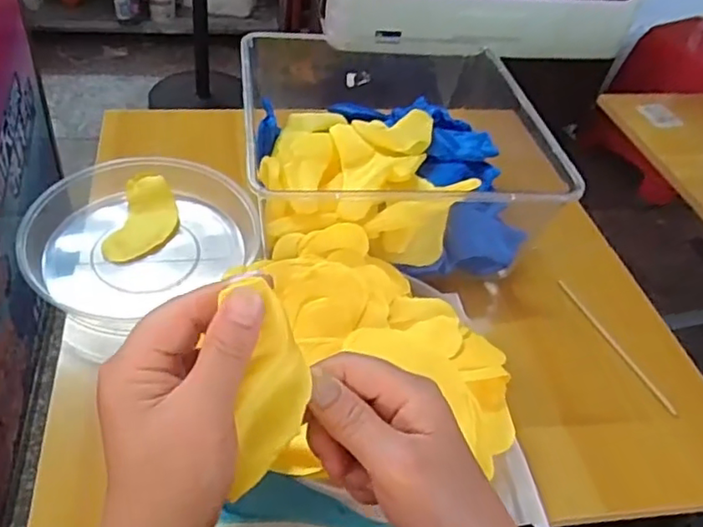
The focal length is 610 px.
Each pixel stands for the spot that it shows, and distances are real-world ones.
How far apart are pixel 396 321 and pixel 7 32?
0.729m

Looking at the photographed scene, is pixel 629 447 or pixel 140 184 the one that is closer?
pixel 629 447

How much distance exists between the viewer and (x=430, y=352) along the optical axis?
0.490m

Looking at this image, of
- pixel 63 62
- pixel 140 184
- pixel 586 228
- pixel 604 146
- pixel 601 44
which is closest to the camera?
pixel 140 184

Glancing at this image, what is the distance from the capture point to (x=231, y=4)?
5.653 ft

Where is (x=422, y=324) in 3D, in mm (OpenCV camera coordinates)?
(57, 50, 515)

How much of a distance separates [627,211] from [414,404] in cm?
141.5

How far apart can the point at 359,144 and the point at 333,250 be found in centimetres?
12.0

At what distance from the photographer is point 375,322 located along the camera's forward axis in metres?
0.524

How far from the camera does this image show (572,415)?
560 mm

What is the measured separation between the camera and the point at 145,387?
265 mm

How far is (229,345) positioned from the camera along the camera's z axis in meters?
0.272

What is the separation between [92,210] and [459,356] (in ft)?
1.371

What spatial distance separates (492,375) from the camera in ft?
1.643

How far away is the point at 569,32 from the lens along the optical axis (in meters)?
1.308

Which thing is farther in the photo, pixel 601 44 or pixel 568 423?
pixel 601 44

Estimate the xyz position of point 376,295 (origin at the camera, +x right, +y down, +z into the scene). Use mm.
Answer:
(20, 27, 535)

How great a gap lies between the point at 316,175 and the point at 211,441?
13.30 inches

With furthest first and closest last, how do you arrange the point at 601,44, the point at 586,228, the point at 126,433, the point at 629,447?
the point at 601,44 → the point at 586,228 → the point at 629,447 → the point at 126,433

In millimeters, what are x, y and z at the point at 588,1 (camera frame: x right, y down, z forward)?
(478, -536, 1271)

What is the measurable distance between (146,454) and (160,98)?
4.629ft

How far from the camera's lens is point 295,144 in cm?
56.6
